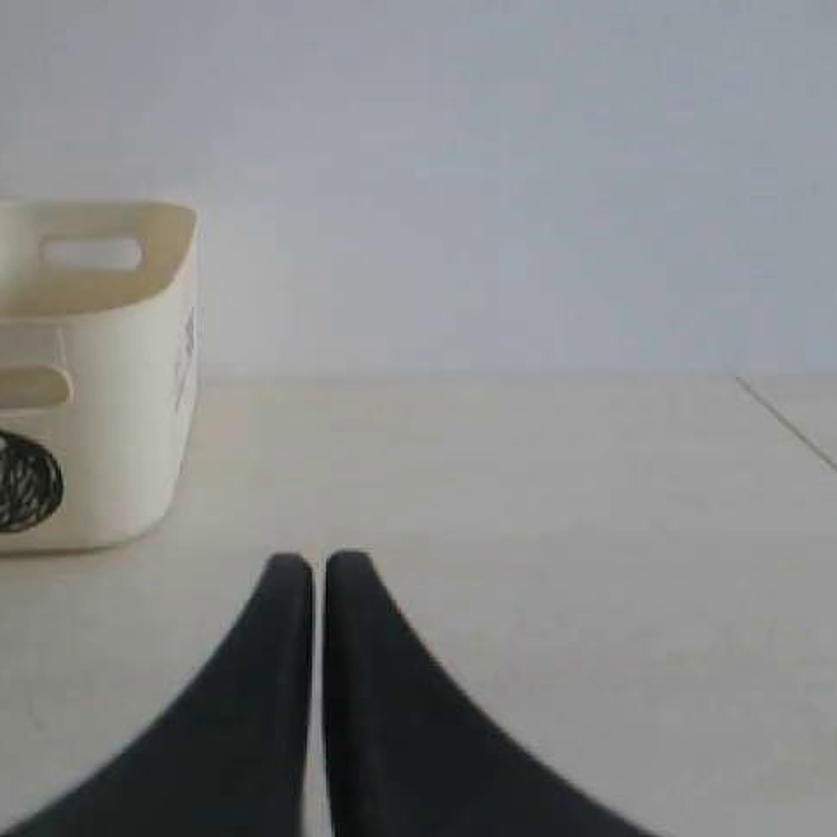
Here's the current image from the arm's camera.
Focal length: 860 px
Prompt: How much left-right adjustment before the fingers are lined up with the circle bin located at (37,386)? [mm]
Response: 153 millimetres left

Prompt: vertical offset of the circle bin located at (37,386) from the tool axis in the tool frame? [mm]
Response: 92 millimetres down

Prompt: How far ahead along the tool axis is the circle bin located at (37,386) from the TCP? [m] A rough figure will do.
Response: 0.34 metres

